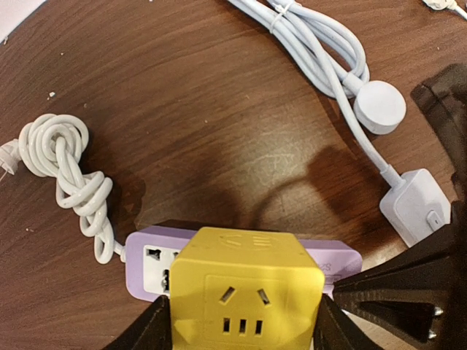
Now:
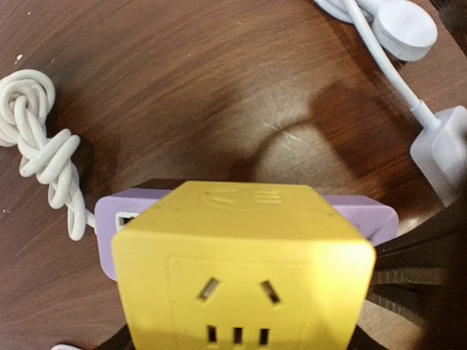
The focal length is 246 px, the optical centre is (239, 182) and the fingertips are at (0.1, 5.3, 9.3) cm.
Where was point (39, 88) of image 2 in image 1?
[75, 131]
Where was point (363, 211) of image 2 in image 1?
[333, 254]
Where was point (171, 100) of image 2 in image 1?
[189, 157]
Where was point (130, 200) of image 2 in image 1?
[156, 236]
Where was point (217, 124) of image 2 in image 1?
[225, 181]
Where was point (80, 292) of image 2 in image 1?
[96, 307]
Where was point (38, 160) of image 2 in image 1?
[78, 197]
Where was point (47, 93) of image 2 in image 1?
[81, 136]
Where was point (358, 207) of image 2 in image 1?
[330, 250]
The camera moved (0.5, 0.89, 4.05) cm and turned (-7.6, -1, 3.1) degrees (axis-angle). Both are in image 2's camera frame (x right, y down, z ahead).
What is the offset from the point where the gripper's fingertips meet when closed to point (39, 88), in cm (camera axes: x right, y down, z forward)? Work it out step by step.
Match in image 1: (75, 131)
Lens distortion: too large to triangulate
Depth by eye ≈ 12.4 cm
Right of the camera ≈ -14.1 cm
Down from the camera ≈ -6.6 cm
From the fingertips = (right, down, depth) − fingertips = (-14.1, -6.6, 12.4) − (0.1, 5.3, 9.3) = (-14.2, -11.9, 3.1) cm
Between the fingers? no
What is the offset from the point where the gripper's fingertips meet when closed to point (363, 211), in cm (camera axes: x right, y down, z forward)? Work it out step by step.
Match in image 1: (333, 254)
Lens distortion: noticeable, but triangulation still works here
Corrected for the turn = (333, 254) rotated by (7.6, 1, -3.1) degrees = (338, 215)
Shift in x = 338 − 363 = -25 px
Pixels from centre = 338 − 239 = 99 px
Depth = (focal length × move right − pixels from centre × move ahead) / shift = (246 × 0.5 − 99 × 4.05) / (-25) = (123 − 400.95) / (-25) = -277.95 / (-25) = 11.1 cm
Right of the camera ≈ 6.1 cm
Down from the camera ≈ 1.5 cm
From the fingertips = (right, down, depth) − fingertips = (6.1, 1.5, 11.1) − (0.1, 5.3, 9.3) = (6.0, -3.8, 1.8) cm
Between the fingers? no
